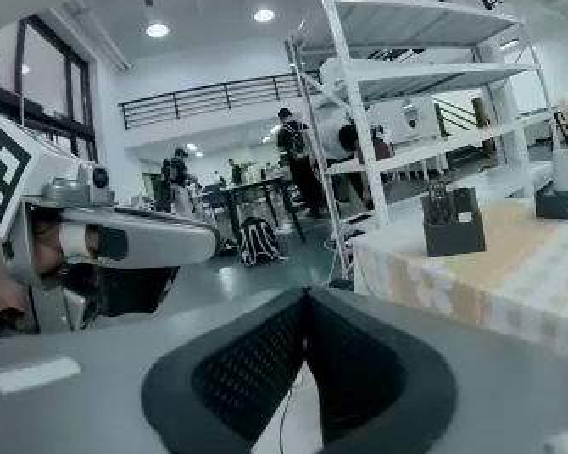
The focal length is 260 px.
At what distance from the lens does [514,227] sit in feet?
2.021

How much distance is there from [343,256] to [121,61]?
732.2 centimetres

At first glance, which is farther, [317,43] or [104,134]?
[104,134]

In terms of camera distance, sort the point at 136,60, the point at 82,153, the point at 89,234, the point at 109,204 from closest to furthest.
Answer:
the point at 89,234 → the point at 109,204 → the point at 82,153 → the point at 136,60

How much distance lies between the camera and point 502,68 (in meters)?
1.147

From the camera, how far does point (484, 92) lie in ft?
6.129

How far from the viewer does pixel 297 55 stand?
1.441m

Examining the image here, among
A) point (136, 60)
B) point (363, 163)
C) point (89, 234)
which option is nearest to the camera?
point (89, 234)

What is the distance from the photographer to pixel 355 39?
4.603 feet

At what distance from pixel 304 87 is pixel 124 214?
5.253 ft

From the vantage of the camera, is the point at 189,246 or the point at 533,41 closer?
the point at 189,246

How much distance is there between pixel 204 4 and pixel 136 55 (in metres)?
2.658

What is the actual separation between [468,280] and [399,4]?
139.4cm

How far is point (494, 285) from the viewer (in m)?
0.454

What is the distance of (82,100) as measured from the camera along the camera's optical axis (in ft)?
15.631

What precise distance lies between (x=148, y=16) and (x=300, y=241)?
18.033ft

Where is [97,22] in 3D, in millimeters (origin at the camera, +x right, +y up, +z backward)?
(-3966, 3814, -3566)

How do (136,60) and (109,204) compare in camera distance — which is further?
(136,60)

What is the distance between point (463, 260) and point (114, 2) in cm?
614.2

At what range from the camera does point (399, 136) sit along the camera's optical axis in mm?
4171

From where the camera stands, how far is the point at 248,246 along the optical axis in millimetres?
2352

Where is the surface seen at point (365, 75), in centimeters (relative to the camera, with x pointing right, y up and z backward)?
(36.2, 66.9, -97.4)

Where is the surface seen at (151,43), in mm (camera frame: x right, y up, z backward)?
(-3443, 4327, -4990)
